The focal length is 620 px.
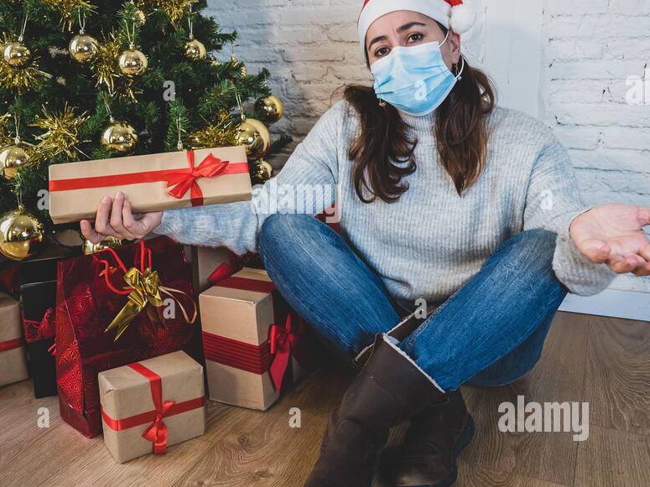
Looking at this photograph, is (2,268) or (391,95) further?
(2,268)

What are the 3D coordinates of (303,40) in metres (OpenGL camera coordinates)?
(-0.08, 0.69, -2.09)

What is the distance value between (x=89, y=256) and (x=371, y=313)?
64cm

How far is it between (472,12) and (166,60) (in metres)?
0.92

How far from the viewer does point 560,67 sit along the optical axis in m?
1.82

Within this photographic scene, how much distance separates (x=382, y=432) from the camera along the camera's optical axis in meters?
1.10

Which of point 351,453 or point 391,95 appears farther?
point 391,95

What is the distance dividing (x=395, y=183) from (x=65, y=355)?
82 centimetres

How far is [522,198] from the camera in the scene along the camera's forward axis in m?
1.28

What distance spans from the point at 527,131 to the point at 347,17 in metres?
0.93

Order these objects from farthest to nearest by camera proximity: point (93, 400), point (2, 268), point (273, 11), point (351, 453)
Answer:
point (273, 11) → point (2, 268) → point (93, 400) → point (351, 453)

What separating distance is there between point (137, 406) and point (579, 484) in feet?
2.77

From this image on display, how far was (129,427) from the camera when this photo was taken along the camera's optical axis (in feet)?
3.93

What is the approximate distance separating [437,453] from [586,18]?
1299 mm

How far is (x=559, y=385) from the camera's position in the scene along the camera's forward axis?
5.04 feet

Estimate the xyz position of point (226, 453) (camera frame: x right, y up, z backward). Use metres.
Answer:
(-0.20, -0.42, -1.25)

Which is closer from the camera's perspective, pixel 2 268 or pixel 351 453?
pixel 351 453

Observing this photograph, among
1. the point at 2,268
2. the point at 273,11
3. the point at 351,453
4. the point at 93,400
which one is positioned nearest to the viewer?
the point at 351,453

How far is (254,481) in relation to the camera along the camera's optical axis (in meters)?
1.15

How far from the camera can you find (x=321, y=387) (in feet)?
5.02

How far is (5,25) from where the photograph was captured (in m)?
1.55

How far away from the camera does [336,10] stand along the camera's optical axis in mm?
2021

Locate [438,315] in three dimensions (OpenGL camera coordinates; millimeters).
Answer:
(199, -127, -1104)
